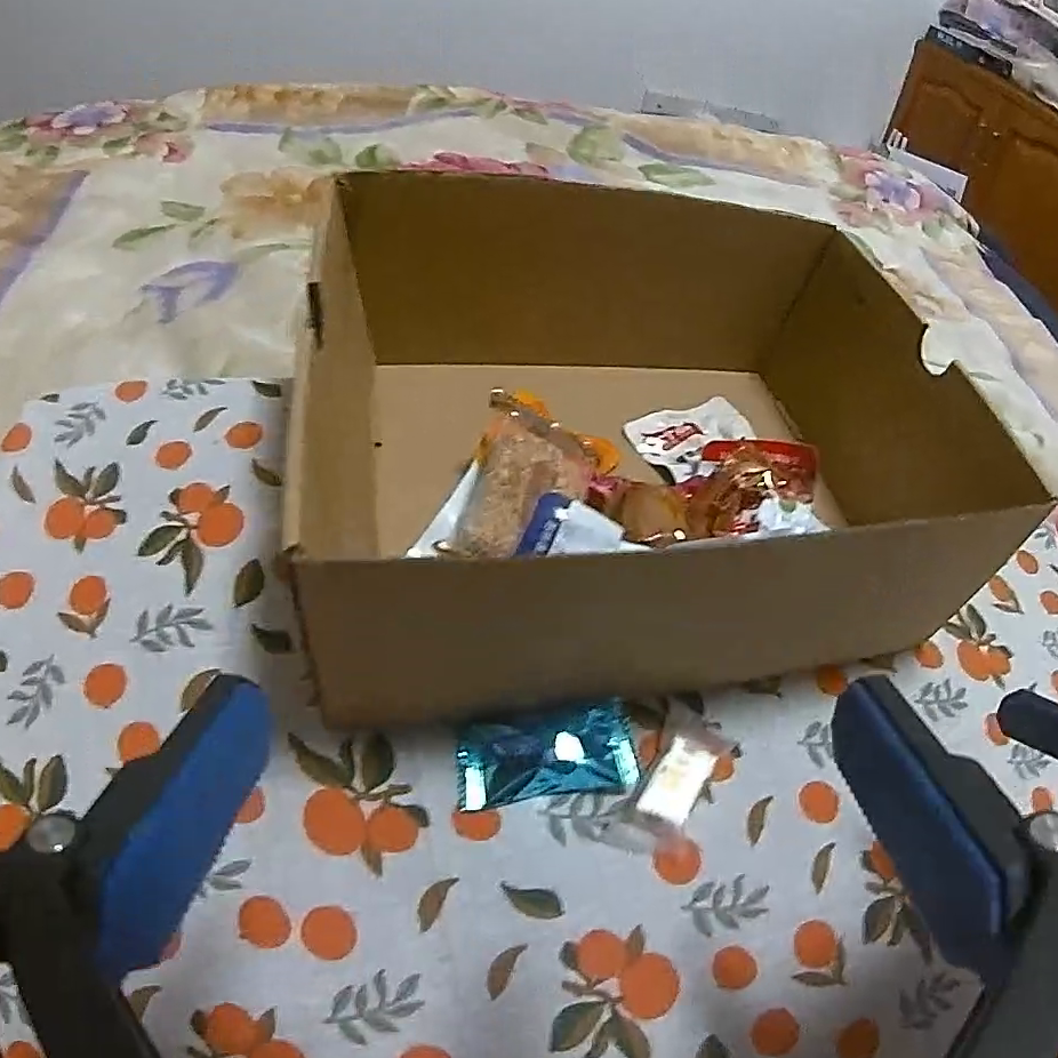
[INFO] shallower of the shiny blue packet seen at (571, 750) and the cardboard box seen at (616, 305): The shiny blue packet.
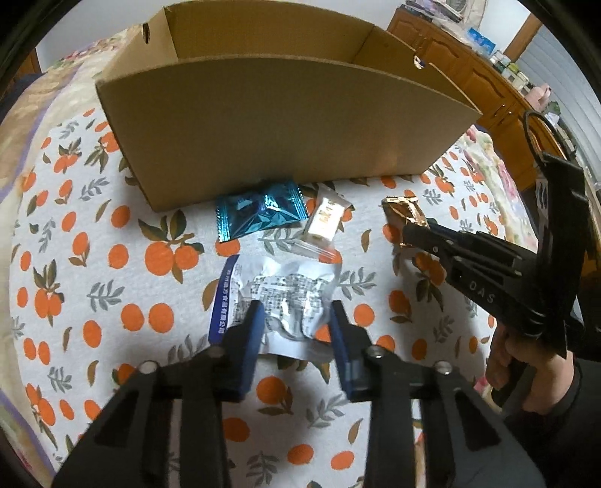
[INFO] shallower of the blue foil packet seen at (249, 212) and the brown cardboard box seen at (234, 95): The brown cardboard box.
